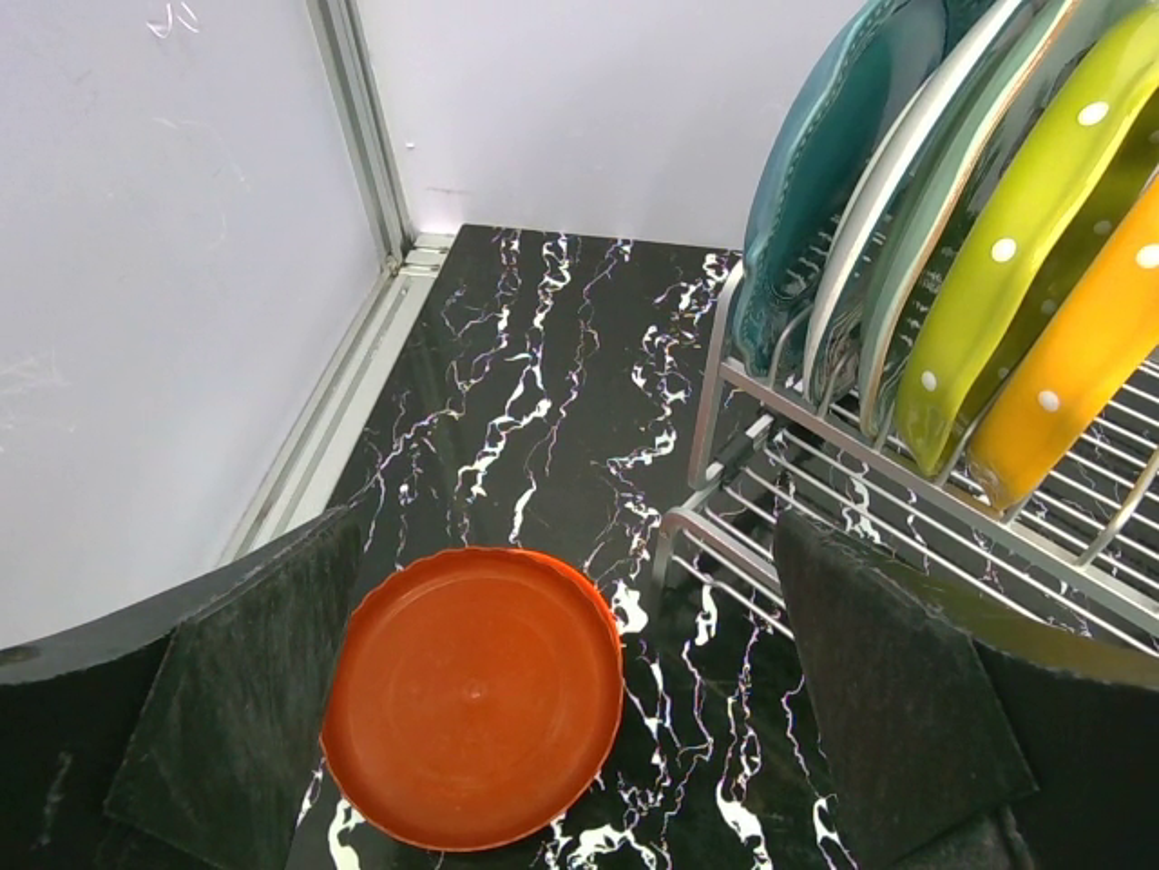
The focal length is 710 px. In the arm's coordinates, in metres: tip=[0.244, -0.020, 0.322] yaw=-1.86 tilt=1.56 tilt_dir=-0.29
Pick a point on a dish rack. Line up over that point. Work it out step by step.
Dish rack: at (1069, 557)
Where the gripper would land: (589, 838)
Offset right in the image ≈ 0.187 m
Offset up in the image ≈ 0.059 m
Image right, in the arm's axes = (cos(yaw), sin(yaw)) = (cos(-1.86), sin(-1.86)) = (-0.285, -0.958)
Image up, in the arm's axes = (-sin(yaw), cos(yaw)) = (0.958, -0.285)
Move = offset right · image right + offset up · image up = 0.187 · (-0.285, -0.958) + 0.059 · (0.958, -0.285) = (0.003, -0.196) m
Target = tip + move = (0.244, -0.020) + (0.003, -0.196) = (0.247, -0.216) m
Distance to move = √(0.003² + (-0.196)²) = 0.196 m
Lined up before moving (within 0.02 m)? 0.196 ≥ 0.02, so no
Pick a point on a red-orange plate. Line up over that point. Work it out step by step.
Red-orange plate: at (473, 716)
Where the gripper would land: (589, 838)
Offset right in the image ≈ -0.069 m
Offset up in the image ≈ 0.059 m
Image right, in the arm's axes = (cos(yaw), sin(yaw)) = (cos(-1.86), sin(-1.86)) = (-0.285, -0.958)
Image up, in the arm's axes = (-sin(yaw), cos(yaw)) = (0.958, -0.285)
Move = offset right · image right + offset up · image up = -0.069 · (-0.285, -0.958) + 0.059 · (0.958, -0.285) = (0.076, 0.049) m
Target = tip + move = (0.244, -0.020) + (0.076, 0.049) = (0.320, 0.029) m
Distance to move = √(0.076² + 0.049²) = 0.090 m
Lined up before moving (within 0.02 m)? 0.090 ≥ 0.02, so no
